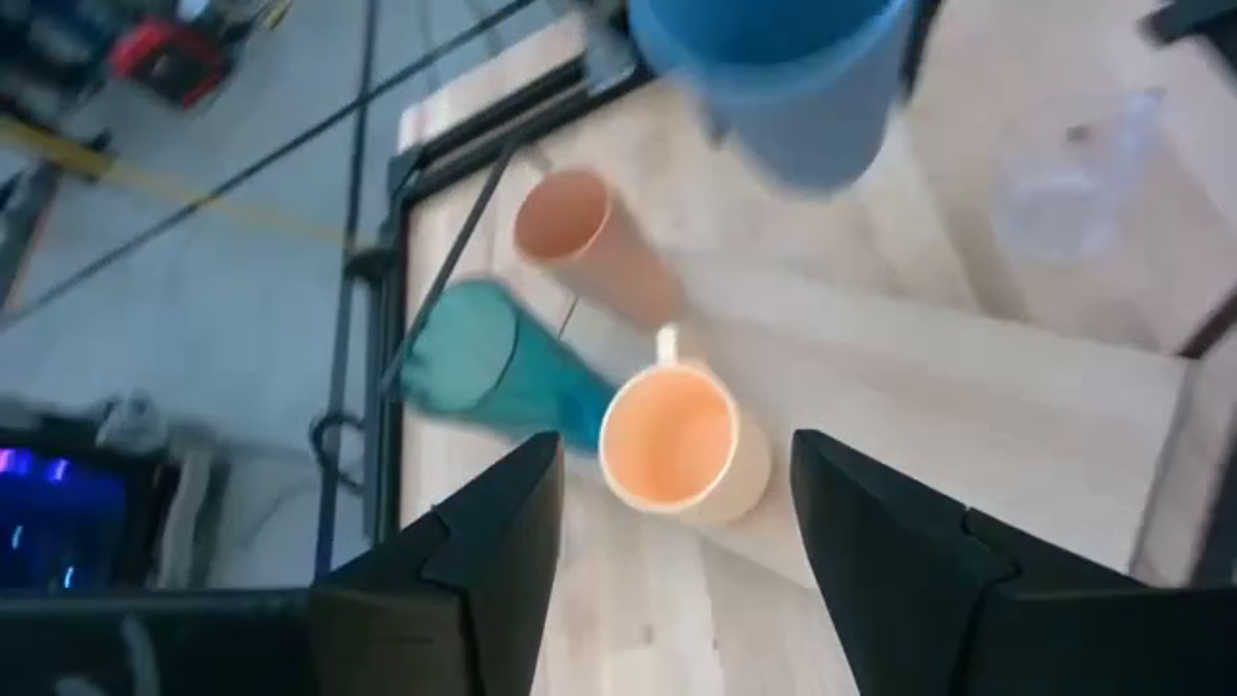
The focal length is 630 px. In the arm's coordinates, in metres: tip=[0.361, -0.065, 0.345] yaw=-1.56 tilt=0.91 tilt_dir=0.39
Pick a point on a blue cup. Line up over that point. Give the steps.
Blue cup: at (814, 128)
Where the gripper would land: (885, 610)
Gap right in the picture ≈ 0.029 m, after correcting for the viewing angle (in raw pixels, the point is left of the landing spot)
Gap up in the picture ≈ 0.122 m
Picture right, in the arm's axes = (cos(yaw), sin(yaw)) = (cos(-1.56), sin(-1.56)) = (0.011, -1.000)
Picture up, in the arm's axes = (-sin(yaw), cos(yaw)) = (1.000, 0.011)
Move = gap right · picture right + gap up · picture up = 0.029 · (0.011, -1.000) + 0.122 · (1.000, 0.011) = (0.122, -0.028) m
Target = tip + move = (0.361, -0.065) + (0.122, -0.028) = (0.483, -0.093) m
Length of the move = √(0.122² + (-0.028)²) = 0.125 m
Lined up before moving (within 0.02 m)? 0.125 ≥ 0.02, so no
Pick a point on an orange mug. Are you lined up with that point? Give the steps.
Orange mug: at (590, 269)
Where the gripper would land: (885, 610)
Gap right in the picture ≈ -0.126 m
Gap up in the picture ≈ 0.194 m
Picture right, in the arm's axes = (cos(yaw), sin(yaw)) = (cos(-1.56), sin(-1.56)) = (0.011, -1.000)
Picture up, in the arm's axes = (-sin(yaw), cos(yaw)) = (1.000, 0.011)
Move = gap right · picture right + gap up · picture up = -0.126 · (0.011, -1.000) + 0.194 · (1.000, 0.011) = (0.193, 0.128) m
Target = tip + move = (0.361, -0.065) + (0.193, 0.128) = (0.554, 0.063) m
Length of the move = √(0.193² + 0.128²) = 0.232 m
Lined up (within 0.02 m)? 0.232 ≥ 0.02, so no
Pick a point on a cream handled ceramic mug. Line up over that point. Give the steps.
Cream handled ceramic mug: at (685, 445)
Where the gripper would land: (885, 610)
Gap right in the picture ≈ -0.100 m
Gap up in the picture ≈ 0.101 m
Picture right, in the arm's axes = (cos(yaw), sin(yaw)) = (cos(-1.56), sin(-1.56)) = (0.011, -1.000)
Picture up, in the arm's axes = (-sin(yaw), cos(yaw)) = (1.000, 0.011)
Move = gap right · picture right + gap up · picture up = -0.100 · (0.011, -1.000) + 0.101 · (1.000, 0.011) = (0.100, 0.101) m
Target = tip + move = (0.361, -0.065) + (0.100, 0.101) = (0.461, 0.036) m
Length of the move = √(0.100² + 0.101²) = 0.142 m
Lined up before moving (within 0.02 m)? 0.142 ≥ 0.02, so no
